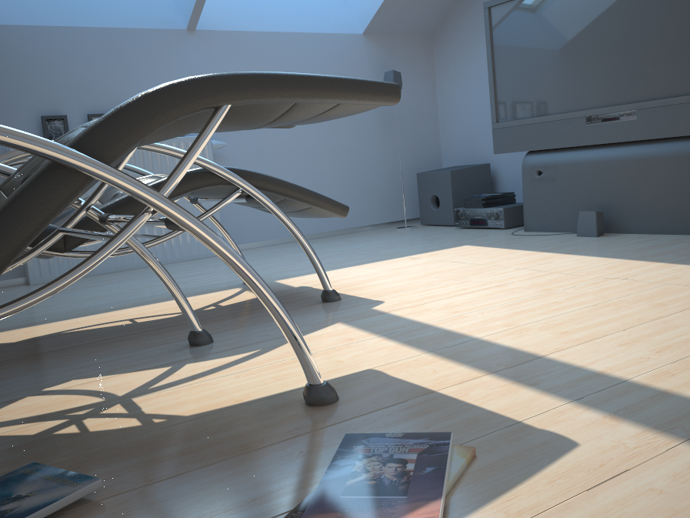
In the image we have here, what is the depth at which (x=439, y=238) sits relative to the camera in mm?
4297

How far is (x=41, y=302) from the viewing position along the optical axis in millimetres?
3291

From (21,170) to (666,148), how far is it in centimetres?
302

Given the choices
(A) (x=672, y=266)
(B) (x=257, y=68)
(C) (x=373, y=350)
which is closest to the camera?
(C) (x=373, y=350)

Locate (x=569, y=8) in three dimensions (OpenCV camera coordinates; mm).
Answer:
(1263, -1406, 3793)

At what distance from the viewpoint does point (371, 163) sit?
17.4 ft

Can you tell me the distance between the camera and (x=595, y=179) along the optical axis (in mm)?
3783

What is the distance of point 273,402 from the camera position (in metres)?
1.51

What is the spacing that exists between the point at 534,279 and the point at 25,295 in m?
1.93

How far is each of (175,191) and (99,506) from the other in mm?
1371

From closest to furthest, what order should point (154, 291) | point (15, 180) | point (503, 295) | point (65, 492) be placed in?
point (65, 492)
point (15, 180)
point (503, 295)
point (154, 291)

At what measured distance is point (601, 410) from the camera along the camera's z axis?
1278 millimetres

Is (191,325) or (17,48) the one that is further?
(17,48)

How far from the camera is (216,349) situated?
205 cm

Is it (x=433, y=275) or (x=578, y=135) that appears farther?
(x=578, y=135)

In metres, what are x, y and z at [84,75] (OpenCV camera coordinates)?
(-1.59, -1.12, 4.18)

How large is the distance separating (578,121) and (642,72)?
0.45 metres

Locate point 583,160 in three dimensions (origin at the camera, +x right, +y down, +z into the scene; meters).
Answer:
(1.35, -0.56, 3.83)

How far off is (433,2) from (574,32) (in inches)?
63.7

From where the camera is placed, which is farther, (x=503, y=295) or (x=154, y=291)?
(x=154, y=291)

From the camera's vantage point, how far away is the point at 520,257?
3.22 metres

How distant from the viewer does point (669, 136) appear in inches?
135

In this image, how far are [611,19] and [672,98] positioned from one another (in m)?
0.56
